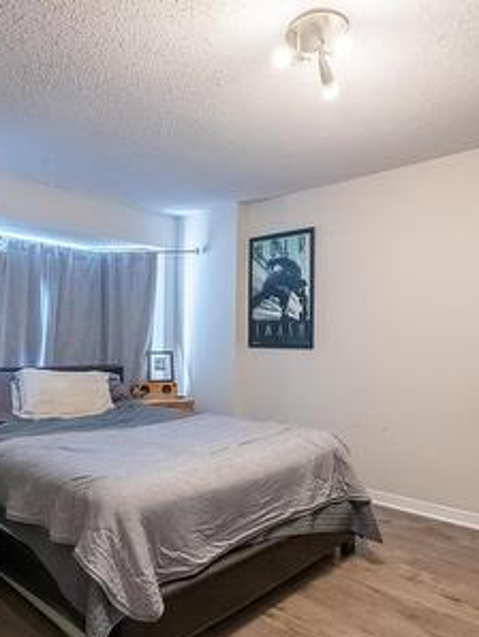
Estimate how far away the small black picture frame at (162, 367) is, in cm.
469.9
